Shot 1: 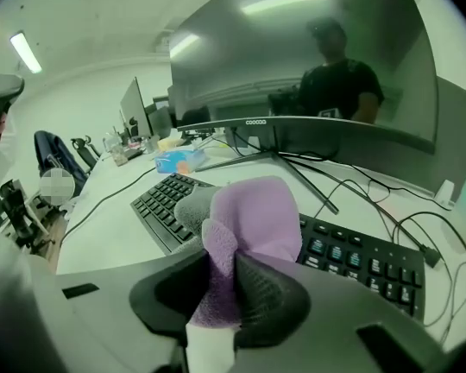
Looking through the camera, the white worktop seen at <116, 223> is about 20 centimeters away.
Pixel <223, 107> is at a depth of 28 centimeters.
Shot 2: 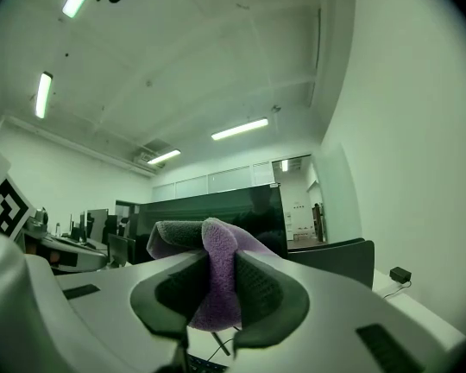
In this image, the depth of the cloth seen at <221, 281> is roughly 9 centimeters.
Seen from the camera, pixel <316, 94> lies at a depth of 254 centimeters.
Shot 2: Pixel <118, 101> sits 201 centimeters from the camera.
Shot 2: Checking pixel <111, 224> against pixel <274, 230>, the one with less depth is pixel <274, 230>.
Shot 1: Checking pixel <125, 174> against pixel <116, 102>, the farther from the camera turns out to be pixel <116, 102>.
